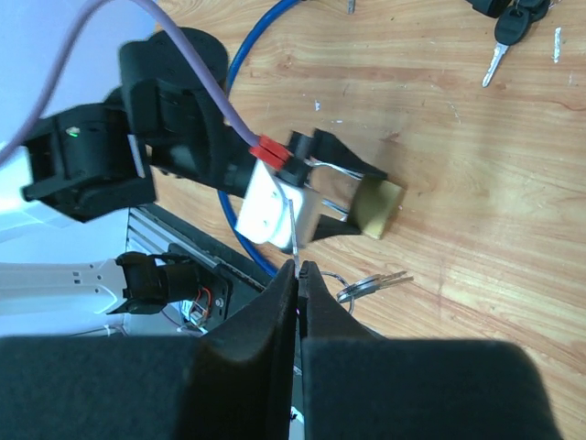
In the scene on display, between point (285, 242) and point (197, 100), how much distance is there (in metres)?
0.11

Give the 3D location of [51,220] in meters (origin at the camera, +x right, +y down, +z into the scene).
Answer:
(-0.182, 0.000, 0.309)

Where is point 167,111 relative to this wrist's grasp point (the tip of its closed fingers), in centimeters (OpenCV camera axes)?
(-8.8, -9.2, 12.1)

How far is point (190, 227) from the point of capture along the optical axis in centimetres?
70.9

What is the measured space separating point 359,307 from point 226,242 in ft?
0.88

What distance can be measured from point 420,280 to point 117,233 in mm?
733

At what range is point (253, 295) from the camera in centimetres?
57.8

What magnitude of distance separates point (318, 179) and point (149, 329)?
0.57 metres

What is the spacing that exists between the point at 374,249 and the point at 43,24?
0.69 meters

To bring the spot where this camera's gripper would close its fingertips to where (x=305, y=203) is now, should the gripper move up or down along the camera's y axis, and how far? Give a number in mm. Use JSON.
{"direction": "up", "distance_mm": 29}

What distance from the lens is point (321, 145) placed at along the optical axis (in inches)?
11.89

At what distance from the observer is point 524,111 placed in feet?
1.00

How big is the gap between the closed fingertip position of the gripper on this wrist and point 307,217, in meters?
0.11

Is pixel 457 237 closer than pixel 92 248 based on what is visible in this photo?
Yes

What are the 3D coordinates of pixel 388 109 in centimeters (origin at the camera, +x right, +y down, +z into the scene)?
(9.9, -11.4, 40.0)

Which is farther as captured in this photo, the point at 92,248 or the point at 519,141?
the point at 92,248

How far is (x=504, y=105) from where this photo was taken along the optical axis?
317 millimetres

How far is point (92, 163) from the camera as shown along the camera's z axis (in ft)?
0.94

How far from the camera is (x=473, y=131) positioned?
1.103 feet

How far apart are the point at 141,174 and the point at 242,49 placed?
1.107 ft

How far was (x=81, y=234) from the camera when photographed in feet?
2.78

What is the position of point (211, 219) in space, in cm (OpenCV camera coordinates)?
(-13.3, -0.1, 65.6)

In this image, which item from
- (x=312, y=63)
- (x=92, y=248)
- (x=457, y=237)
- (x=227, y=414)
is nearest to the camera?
(x=227, y=414)

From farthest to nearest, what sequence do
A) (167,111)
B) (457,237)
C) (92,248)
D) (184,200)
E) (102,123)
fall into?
(92,248)
(184,200)
(457,237)
(102,123)
(167,111)

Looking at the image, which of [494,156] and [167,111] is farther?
[494,156]

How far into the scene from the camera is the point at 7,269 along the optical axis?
453 mm

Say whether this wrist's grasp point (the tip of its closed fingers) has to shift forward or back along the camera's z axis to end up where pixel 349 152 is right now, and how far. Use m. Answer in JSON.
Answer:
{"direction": "forward", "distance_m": 0.188}
